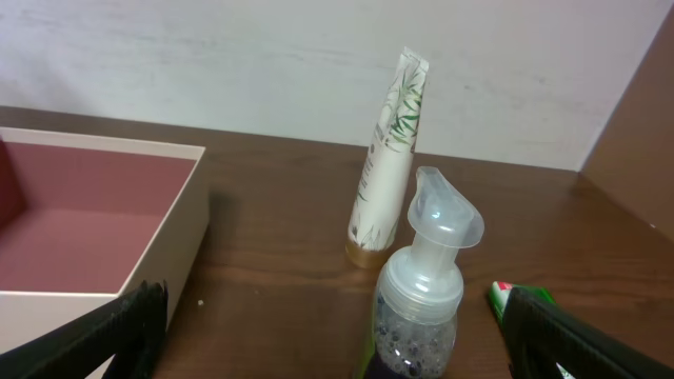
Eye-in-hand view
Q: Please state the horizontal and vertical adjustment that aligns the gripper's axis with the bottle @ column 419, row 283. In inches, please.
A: right: 1.6 inches / down: 1.6 inches
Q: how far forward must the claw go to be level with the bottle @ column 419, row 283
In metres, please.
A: roughly 0.060 metres
